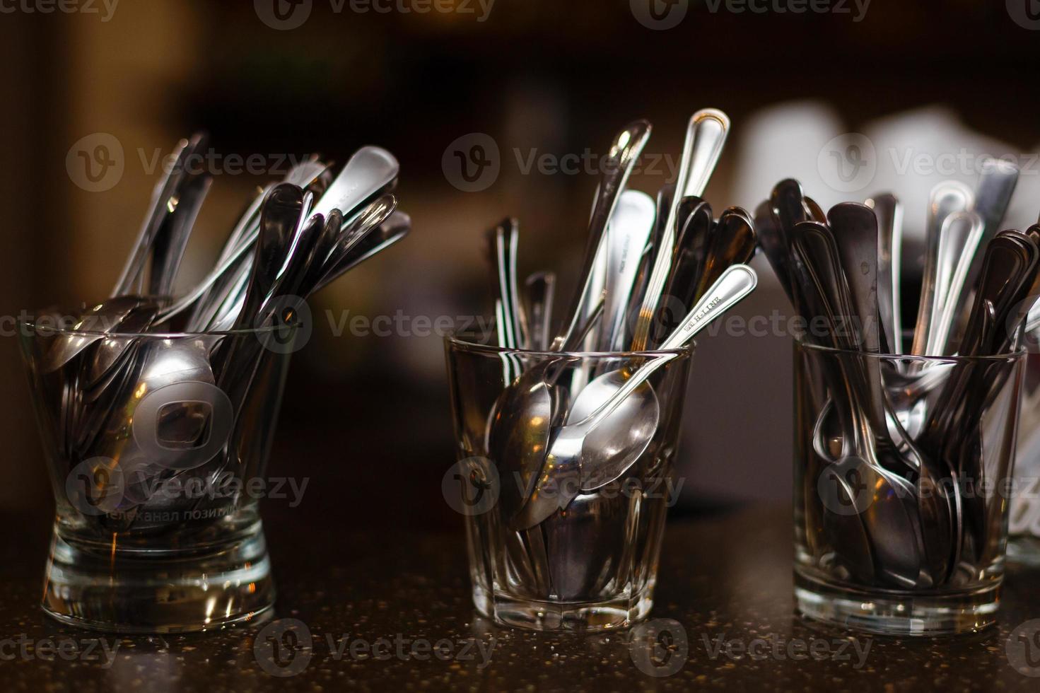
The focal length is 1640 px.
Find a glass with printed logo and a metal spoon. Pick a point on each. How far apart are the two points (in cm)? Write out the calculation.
Glass with printed logo: pixel (156, 470), depth ≈ 50.7 cm
Metal spoon: pixel (857, 426), depth ≈ 53.0 cm
Difference across the image ≈ 22.1 cm
Depth difference = 53.0 - 50.7 = 2.3 cm
Distance = sqrt(difference across the image^2 + depth difference^2) = sqrt(22.1^2 + 2.3^2) = 22.2 cm
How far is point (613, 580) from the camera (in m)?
0.529
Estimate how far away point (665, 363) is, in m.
0.521
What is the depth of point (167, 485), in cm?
51.0
